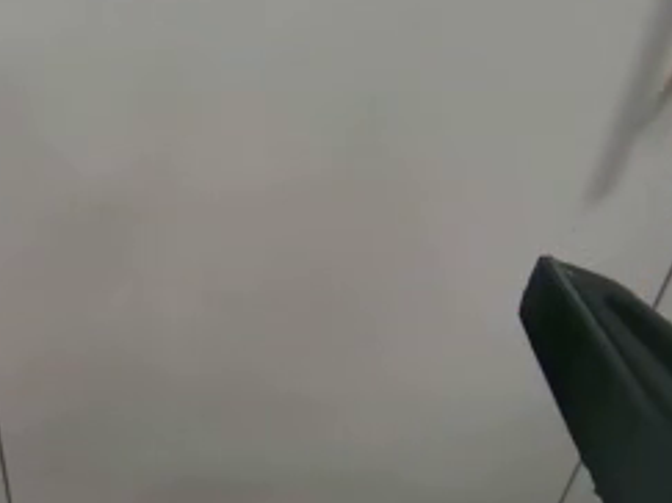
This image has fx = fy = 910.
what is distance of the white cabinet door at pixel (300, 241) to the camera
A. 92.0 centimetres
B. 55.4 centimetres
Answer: B.
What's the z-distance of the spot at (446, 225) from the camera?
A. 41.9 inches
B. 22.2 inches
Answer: B.
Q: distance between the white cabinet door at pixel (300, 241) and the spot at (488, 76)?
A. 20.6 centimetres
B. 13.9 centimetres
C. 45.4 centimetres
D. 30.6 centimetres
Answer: B.
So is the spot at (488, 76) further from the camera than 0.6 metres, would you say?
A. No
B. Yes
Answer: A.
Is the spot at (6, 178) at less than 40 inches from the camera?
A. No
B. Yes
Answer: B.
